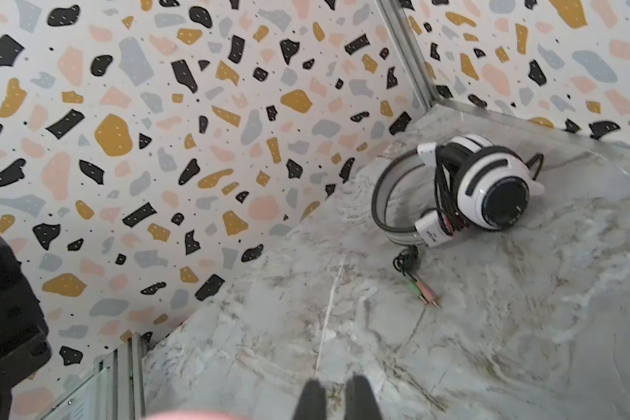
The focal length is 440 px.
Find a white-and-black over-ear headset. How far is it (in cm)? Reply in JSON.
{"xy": [487, 183], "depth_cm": 53.1}
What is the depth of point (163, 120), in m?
0.759
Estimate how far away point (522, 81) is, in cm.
70.6
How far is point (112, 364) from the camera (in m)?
0.777
